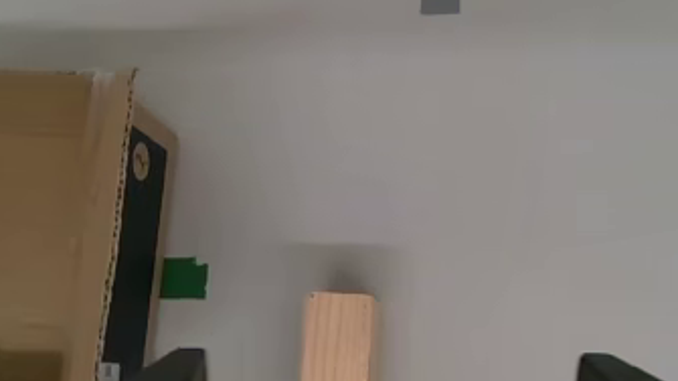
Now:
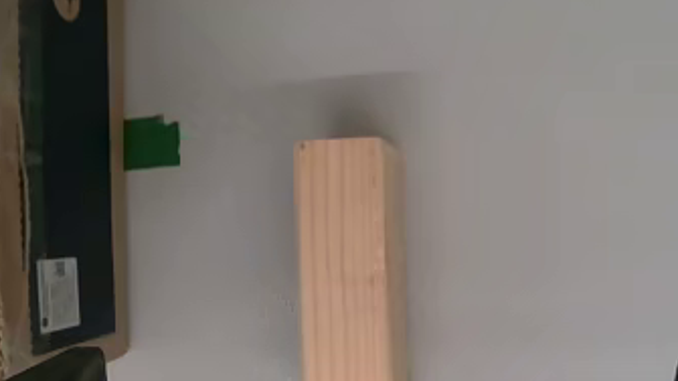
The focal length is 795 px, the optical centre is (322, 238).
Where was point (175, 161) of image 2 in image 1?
[200, 295]
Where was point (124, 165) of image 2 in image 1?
[159, 294]
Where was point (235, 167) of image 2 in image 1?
[250, 305]
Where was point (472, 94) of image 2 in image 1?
[441, 269]
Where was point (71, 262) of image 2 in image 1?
[116, 367]
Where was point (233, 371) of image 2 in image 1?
out of view
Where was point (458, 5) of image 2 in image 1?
[436, 201]
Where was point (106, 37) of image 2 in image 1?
[162, 193]
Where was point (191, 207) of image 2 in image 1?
[210, 334]
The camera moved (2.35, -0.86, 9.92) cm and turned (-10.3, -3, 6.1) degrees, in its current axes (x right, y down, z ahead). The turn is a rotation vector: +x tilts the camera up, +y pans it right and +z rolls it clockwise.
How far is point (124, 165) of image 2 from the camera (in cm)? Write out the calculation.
Match in image 1: (159, 294)
Lens distortion: small
Corrected for the turn = (159, 294) rotated by (10.3, 3, -6.1) degrees = (201, 166)
Parallax in x = 201 − 124 = 77 px
Pixels from centre = 201 − 322 = -121 px
Depth = (focal length × move right − pixels from centre × move ahead) ÷ parallax = (795 × 2.35 − (-121) × 9.92) ÷ 77 = (1868.25 − (-1200.32)) ÷ 77 = 3068.57 ÷ 77 = 39.9 cm
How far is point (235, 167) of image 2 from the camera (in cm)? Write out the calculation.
Match in image 1: (250, 305)
Lens distortion: small
Corrected for the turn = (250, 305) rotated by (10.3, 3, -6.1) degrees = (292, 167)
Parallax in x = 292 − 235 = 57 px
Pixels from centre = 292 − 322 = -30 px
Depth = (focal length × move right − pixels from centre × move ahead) ÷ parallax = (795 × 2.35 − (-30) × 9.92) ÷ 57 = (1868.25 − (-297.6)) ÷ 57 = 2165.85 ÷ 57 = 38.0 cm
